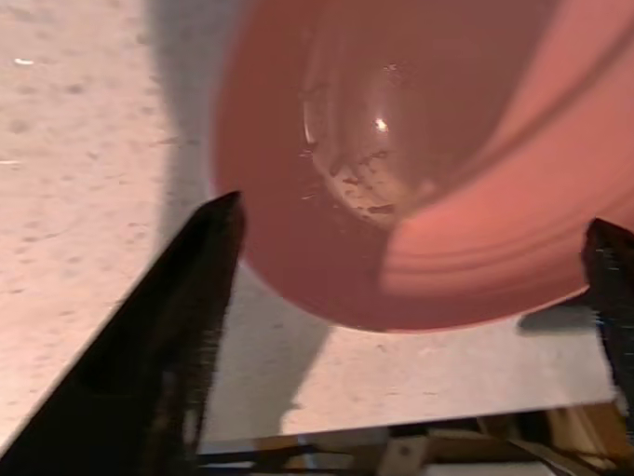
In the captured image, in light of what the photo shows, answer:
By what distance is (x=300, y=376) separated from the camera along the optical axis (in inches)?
11.28

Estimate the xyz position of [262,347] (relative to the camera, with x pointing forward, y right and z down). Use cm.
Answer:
(26.0, -2.3, 4.7)

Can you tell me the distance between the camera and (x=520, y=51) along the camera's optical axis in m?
0.192

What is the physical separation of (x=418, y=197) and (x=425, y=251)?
0.080ft

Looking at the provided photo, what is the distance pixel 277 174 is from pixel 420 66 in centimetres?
5.4

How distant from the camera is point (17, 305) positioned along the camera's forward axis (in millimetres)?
205

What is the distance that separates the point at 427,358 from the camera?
309mm

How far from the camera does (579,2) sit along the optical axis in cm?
18.5

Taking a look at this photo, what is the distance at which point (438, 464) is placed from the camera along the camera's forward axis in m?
0.560

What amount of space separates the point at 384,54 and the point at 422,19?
14 mm

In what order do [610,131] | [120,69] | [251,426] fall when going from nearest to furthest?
[120,69], [610,131], [251,426]

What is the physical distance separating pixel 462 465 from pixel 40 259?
49.6 centimetres

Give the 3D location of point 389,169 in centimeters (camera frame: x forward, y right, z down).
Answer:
(21.0, 2.5, -2.3)

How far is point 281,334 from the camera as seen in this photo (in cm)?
25.7

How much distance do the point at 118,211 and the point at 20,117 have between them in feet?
0.132

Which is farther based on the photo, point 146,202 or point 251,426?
point 251,426

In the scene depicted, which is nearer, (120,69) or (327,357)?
(120,69)

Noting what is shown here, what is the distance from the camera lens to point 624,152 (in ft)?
0.744

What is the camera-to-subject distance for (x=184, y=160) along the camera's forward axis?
0.183m

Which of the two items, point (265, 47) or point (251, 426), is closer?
point (265, 47)

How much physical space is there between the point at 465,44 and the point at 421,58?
0.048ft

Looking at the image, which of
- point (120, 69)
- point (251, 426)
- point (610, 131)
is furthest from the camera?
point (251, 426)

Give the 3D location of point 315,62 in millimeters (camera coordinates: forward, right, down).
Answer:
(173, 0, -49)
